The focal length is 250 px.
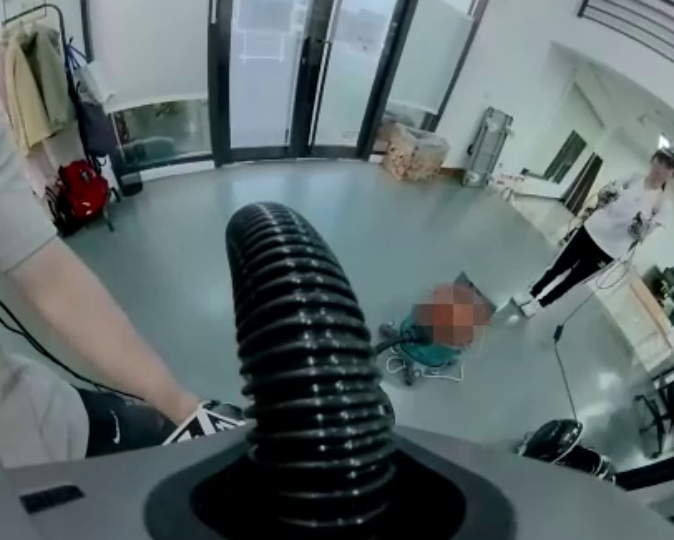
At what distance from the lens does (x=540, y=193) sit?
4896mm

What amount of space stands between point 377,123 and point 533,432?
10.586ft

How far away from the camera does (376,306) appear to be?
4.992ft

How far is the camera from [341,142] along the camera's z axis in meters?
2.832

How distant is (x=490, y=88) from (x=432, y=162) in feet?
4.310

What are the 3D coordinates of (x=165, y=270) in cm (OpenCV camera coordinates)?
(-105.6, -2.2, 136.9)

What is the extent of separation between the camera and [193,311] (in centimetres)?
122.8

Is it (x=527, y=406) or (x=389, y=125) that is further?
(x=389, y=125)

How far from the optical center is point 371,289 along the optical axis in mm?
1610

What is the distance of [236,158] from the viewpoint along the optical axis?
7.782 ft

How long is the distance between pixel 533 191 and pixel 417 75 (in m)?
3.999

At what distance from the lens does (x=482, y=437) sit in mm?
1054

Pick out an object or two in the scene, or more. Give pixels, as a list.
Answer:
- black ribbed hose [306,371]

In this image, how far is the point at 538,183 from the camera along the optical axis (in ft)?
15.362

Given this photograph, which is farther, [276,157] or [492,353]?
[276,157]

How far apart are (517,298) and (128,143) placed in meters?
3.741

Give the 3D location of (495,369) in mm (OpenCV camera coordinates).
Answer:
(1027, 614, 1377)

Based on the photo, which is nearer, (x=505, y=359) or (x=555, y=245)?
(x=505, y=359)
